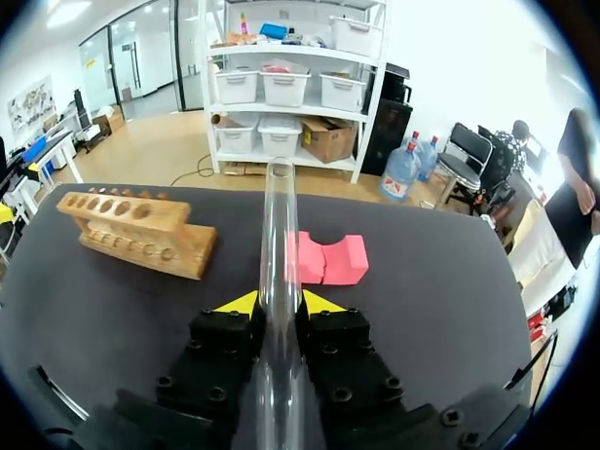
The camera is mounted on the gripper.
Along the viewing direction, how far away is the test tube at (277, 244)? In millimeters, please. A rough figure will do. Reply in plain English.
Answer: In camera coordinates, the test tube at (277, 244) has a depth of 116 millimetres.
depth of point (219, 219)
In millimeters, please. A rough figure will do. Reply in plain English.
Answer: The photo places point (219, 219) at a depth of 263 millimetres.
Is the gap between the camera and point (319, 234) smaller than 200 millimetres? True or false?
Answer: False
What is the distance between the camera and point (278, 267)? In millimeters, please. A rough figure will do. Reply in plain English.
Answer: Along the camera's viewing axis, point (278, 267) is 108 millimetres out.
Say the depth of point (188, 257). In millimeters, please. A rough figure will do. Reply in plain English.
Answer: The depth of point (188, 257) is 200 millimetres.
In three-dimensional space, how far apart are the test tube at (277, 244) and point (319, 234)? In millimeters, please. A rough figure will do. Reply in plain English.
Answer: The 3D distance between the test tube at (277, 244) and point (319, 234) comes to 155 millimetres.
